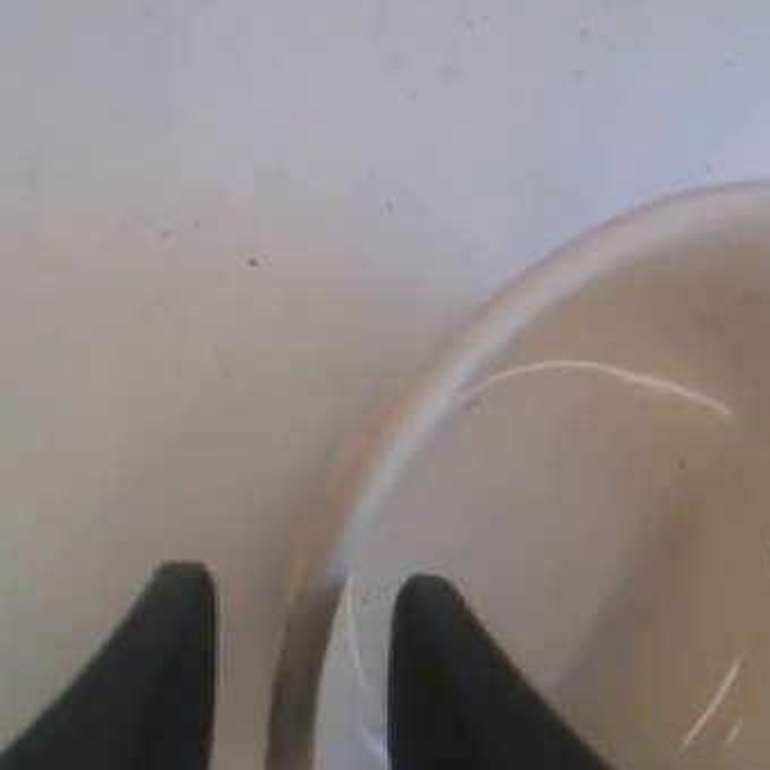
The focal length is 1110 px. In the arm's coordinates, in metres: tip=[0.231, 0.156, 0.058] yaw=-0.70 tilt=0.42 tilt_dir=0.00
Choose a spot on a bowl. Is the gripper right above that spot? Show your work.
Bowl: at (734, 587)
Going straight down, the gripper lands at: (196, 575)
Offset right in the picture ≈ 0.084 m
Offset up in the picture ≈ -0.002 m
Picture right, in the arm's axes = (cos(yaw), sin(yaw)) = (cos(-0.70), sin(-0.70)) = (0.765, -0.644)
Picture up, in the arm's axes = (-sin(yaw), cos(yaw)) = (0.644, 0.765)
Move = offset right * picture right + offset up * picture up = 0.084 * (0.765, -0.644) + (-0.002) * (0.644, 0.765) = (0.063, -0.056) m
Target = tip + move = (0.231, 0.156) + (0.063, -0.056) = (0.294, 0.100) m
Length of the move = sqrt(0.063^2 + (-0.056)^2) = 0.084 m
Lined up (within 0.02 m)? 0.084 >= 0.02, so no
